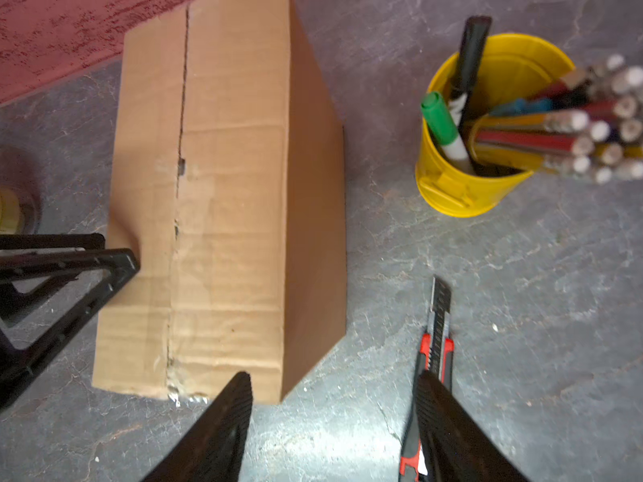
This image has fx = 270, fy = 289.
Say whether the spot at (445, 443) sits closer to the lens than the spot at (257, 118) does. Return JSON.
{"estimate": true}
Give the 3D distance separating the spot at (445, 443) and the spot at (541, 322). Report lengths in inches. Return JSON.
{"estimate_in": 10}
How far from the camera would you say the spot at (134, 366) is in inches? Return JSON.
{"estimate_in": 6}
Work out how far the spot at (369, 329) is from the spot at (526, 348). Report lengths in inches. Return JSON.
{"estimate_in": 6}
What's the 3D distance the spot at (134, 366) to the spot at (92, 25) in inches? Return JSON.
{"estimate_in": 21}
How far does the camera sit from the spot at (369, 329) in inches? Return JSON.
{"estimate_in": 11}
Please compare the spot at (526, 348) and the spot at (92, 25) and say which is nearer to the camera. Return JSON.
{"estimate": "spot at (526, 348)"}
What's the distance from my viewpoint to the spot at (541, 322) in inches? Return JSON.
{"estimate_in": 10}
